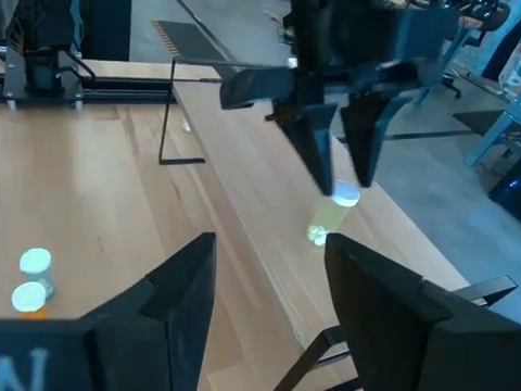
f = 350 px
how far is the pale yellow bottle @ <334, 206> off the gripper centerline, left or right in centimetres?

Right by 7.3 centimetres.

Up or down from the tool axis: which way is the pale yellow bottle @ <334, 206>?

Down.

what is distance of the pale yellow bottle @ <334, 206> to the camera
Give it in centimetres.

29.5 centimetres.

